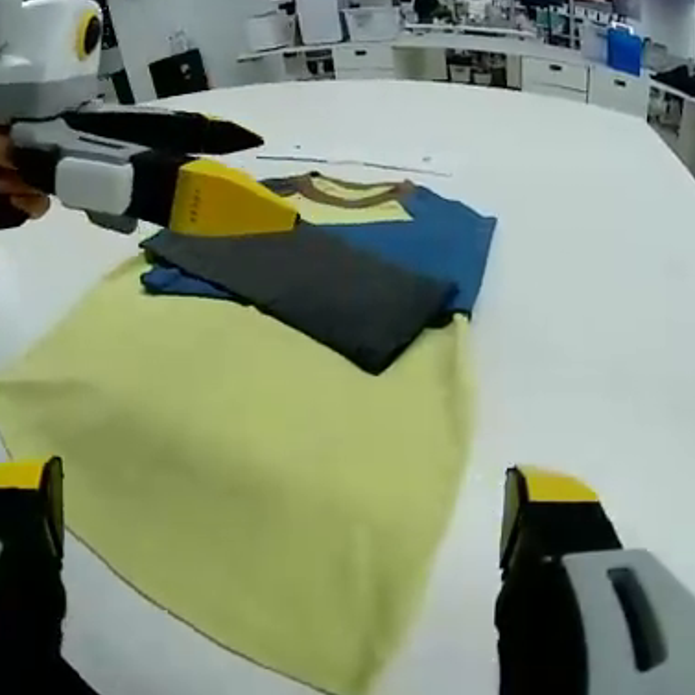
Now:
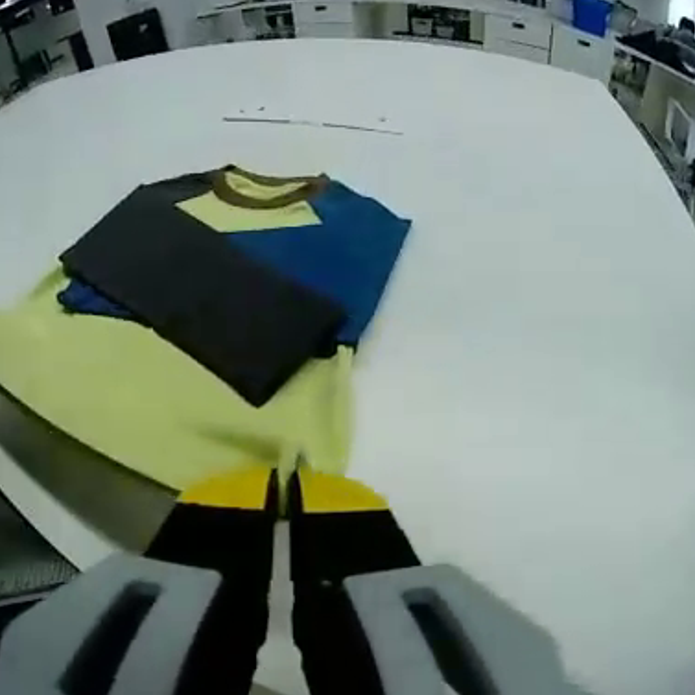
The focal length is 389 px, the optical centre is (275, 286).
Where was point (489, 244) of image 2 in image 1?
[551, 296]
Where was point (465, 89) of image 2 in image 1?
[512, 129]
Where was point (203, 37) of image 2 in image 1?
[245, 79]
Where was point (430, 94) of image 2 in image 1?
[476, 134]
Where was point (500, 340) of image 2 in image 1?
[567, 410]
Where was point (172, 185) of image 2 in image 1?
hidden
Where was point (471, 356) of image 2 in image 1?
[534, 432]
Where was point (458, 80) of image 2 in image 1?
[503, 120]
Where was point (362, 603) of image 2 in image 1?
on the gripper
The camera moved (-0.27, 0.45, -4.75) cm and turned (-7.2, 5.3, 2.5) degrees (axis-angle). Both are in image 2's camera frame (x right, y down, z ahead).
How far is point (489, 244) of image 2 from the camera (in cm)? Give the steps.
Same point in image 1: (551, 296)
Lens distortion: too large to triangulate
Estimated depth ≈ 31.4 cm
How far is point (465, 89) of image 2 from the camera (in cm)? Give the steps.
Same point in image 1: (512, 129)
Lens distortion: too large to triangulate
Estimated depth ≈ 58.2 cm
